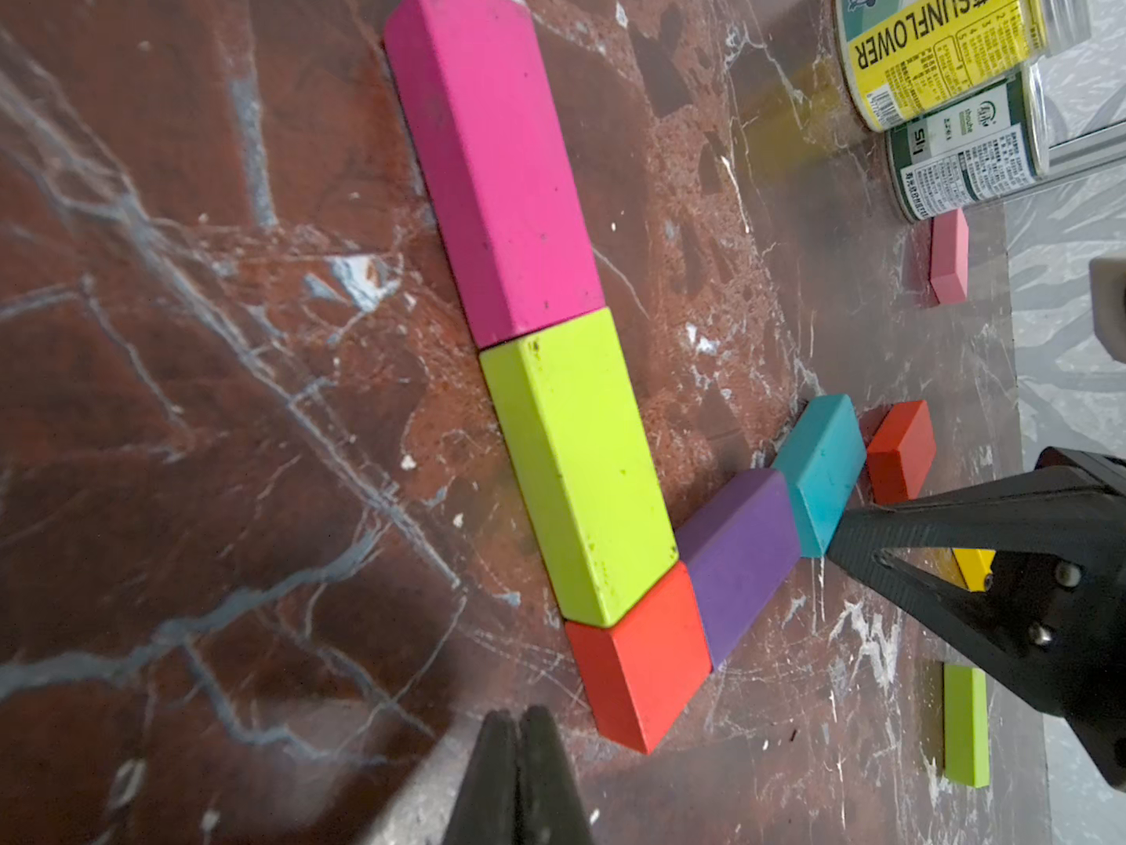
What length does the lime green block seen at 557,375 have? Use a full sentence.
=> In the real world, the longest dimension of the lime green block seen at 557,375 is about 5.9 cm.
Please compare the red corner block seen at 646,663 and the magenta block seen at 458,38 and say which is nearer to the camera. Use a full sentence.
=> Of the red corner block seen at 646,663 and the magenta block seen at 458,38, nearest the camera position is the magenta block.
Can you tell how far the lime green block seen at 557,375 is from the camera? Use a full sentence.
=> From where the picture was taken, the lime green block seen at 557,375 is about 10.7 cm away.
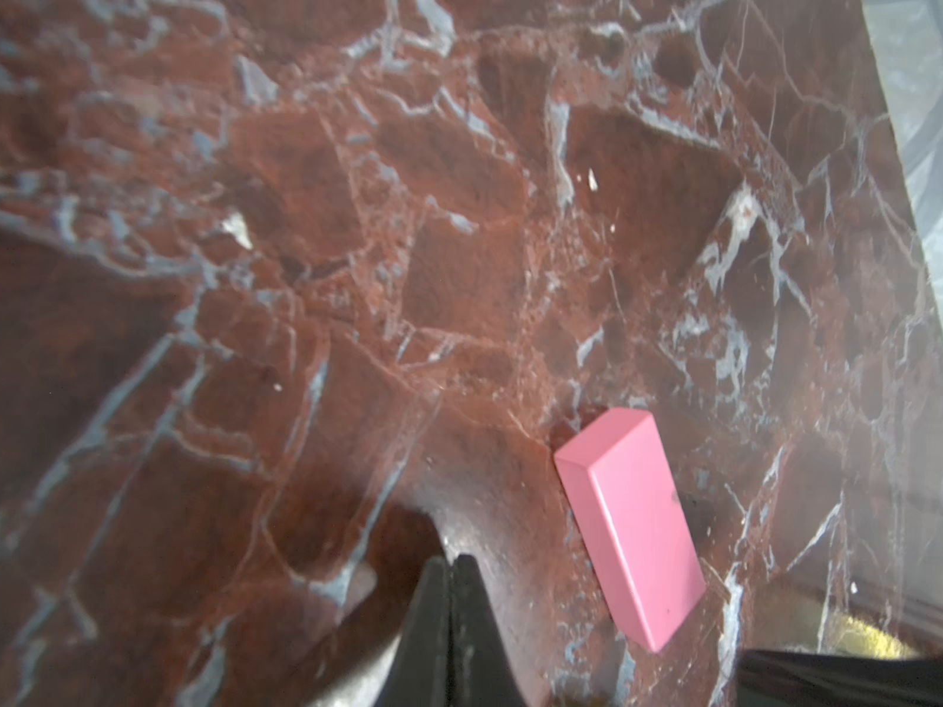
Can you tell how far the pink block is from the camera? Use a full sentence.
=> From where the picture was taken, the pink block is about 10.8 cm away.
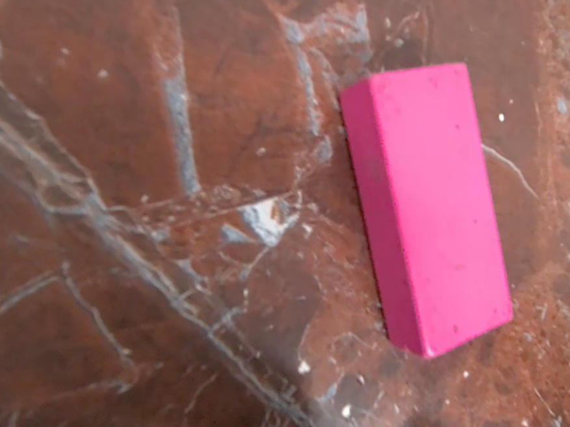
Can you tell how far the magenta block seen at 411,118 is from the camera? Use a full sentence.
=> From where the picture was taken, the magenta block seen at 411,118 is about 9.6 cm away.
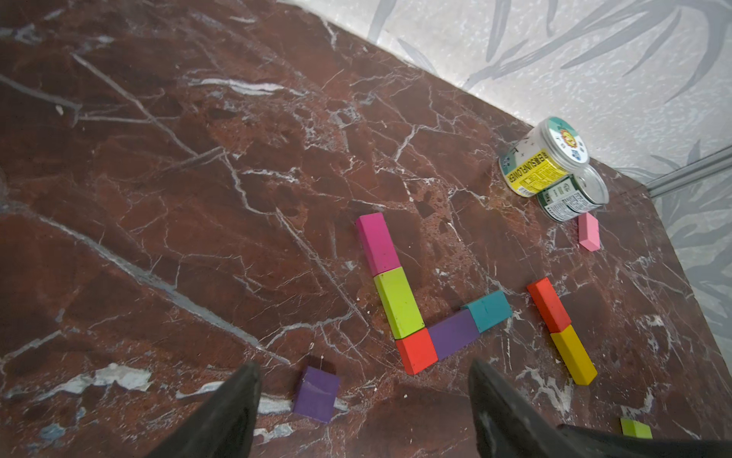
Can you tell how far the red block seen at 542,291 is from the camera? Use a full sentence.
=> From where the picture was taken, the red block seen at 542,291 is about 33.5 cm away.
